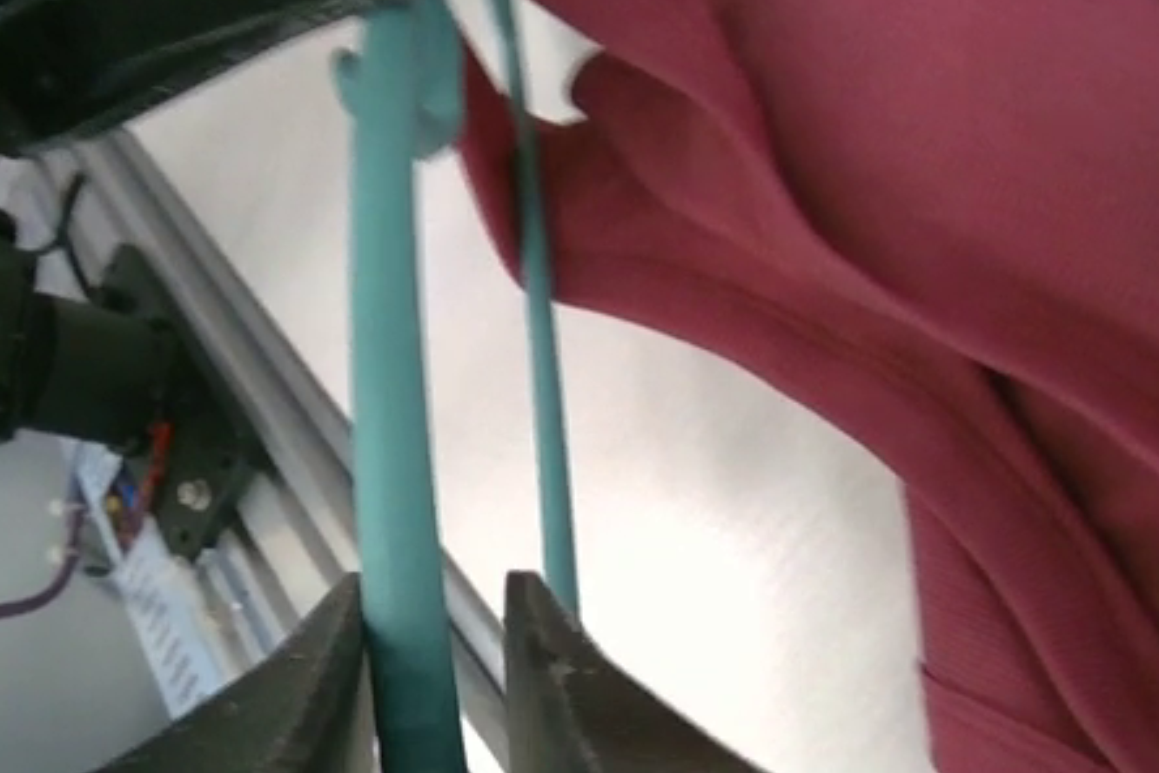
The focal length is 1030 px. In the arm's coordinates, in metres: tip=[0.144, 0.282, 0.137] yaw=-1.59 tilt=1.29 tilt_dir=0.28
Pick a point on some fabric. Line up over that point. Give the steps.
Fabric: pixel (933, 144)
Going straight down, the gripper lands at: (844, 655)
Gap right in the picture ≈ 0.046 m
Gap up in the picture ≈ 0.101 m
Picture right, in the arm's axes = (cos(yaw), sin(yaw)) = (cos(-1.59), sin(-1.59)) = (-0.019, -1.000)
Picture up, in the arm's axes = (-sin(yaw), cos(yaw)) = (1.000, -0.019)
Move = gap right * picture right + gap up * picture up = 0.046 * (-0.019, -1.000) + 0.101 * (1.000, -0.019) = (0.100, -0.048) m
Target = tip + move = (0.144, 0.282) + (0.100, -0.048) = (0.244, 0.234) m
Length of the move = sqrt(0.100^2 + (-0.048)^2) = 0.111 m
Lined up before moving (within 0.02 m)? 0.111 >= 0.02, so no
